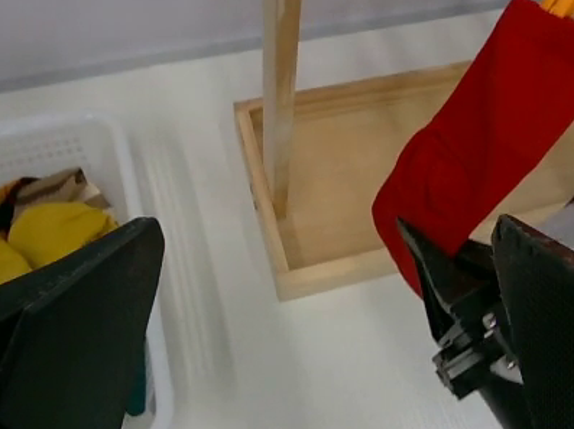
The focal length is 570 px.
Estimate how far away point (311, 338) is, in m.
0.593
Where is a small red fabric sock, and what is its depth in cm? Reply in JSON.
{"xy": [521, 93], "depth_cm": 28.8}
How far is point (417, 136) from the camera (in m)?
0.338
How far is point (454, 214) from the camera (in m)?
0.309
